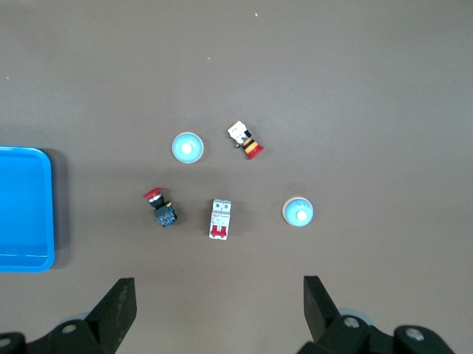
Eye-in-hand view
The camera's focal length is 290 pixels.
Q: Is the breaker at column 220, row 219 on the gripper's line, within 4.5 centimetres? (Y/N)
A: N.
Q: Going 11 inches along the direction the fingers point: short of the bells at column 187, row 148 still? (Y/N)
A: Y.
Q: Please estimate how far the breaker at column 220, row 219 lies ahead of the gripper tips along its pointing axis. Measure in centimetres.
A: Around 39.0 centimetres.
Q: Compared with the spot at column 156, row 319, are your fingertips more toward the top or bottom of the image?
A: Top.
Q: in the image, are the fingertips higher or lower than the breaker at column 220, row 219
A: Lower.
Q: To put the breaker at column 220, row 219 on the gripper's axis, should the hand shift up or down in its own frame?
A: Down.
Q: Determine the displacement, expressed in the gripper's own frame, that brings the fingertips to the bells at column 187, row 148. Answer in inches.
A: 3.3 inches left; 2.8 inches up; 16.0 inches forward.
